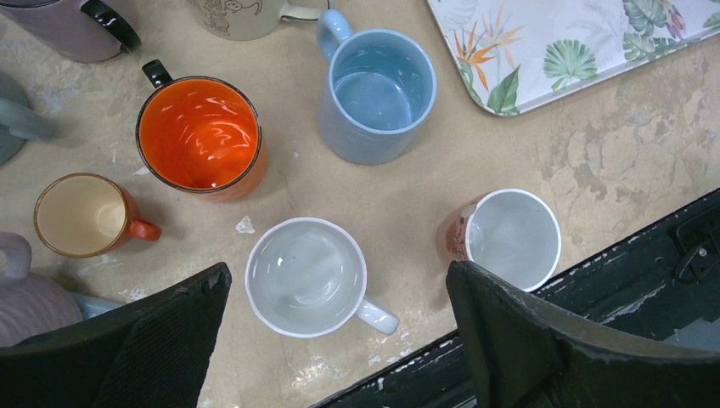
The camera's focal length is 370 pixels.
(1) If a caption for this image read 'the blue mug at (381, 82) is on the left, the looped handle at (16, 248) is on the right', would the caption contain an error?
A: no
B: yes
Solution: B
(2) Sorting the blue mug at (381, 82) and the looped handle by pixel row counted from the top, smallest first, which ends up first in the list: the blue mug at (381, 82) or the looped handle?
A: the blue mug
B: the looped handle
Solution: A
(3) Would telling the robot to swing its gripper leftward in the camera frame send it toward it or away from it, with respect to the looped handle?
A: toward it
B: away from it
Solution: A
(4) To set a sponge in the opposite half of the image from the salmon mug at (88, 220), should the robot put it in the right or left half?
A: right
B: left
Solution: A
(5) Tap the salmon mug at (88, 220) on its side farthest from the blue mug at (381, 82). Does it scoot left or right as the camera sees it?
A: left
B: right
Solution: B
